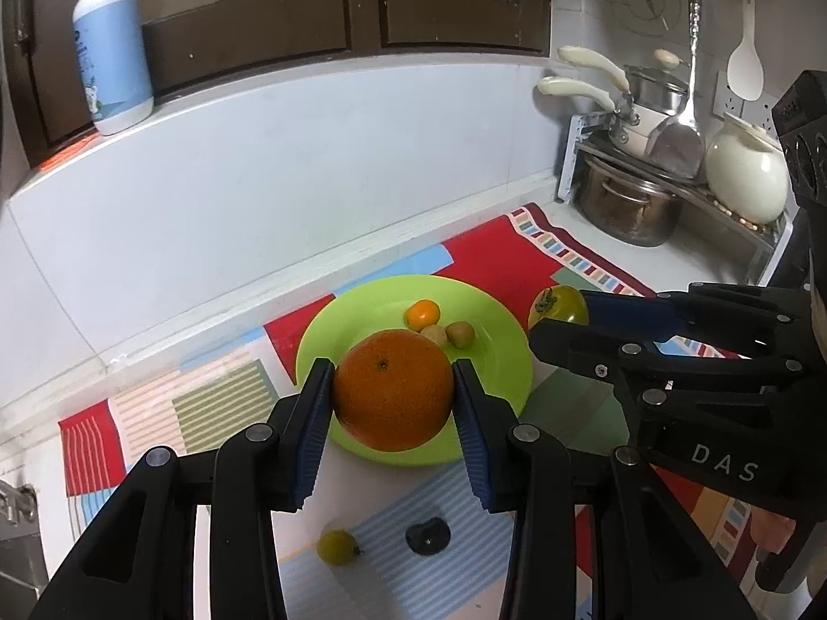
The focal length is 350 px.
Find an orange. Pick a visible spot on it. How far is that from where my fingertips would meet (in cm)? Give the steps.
Where the fingertips would meet: at (391, 369), depth ≈ 13.1 cm
Orange: at (394, 381), depth ≈ 9.7 cm
Forward = object depth - fingertip depth = 9.7 - 13.1 = -3.4 cm
Right of the fingertips ≈ 0.1 cm
Down from the fingertips ≈ -0.5 cm
Distance = sqrt(forward^2 + right^2 + down^2) = sqrt((-3.4)^2 + 0.1^2 + (-0.5)^2) = 3.4 cm
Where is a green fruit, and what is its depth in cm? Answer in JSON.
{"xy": [337, 548], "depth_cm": 17.9}
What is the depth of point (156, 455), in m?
0.062
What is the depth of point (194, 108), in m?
0.220
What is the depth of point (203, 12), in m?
0.219
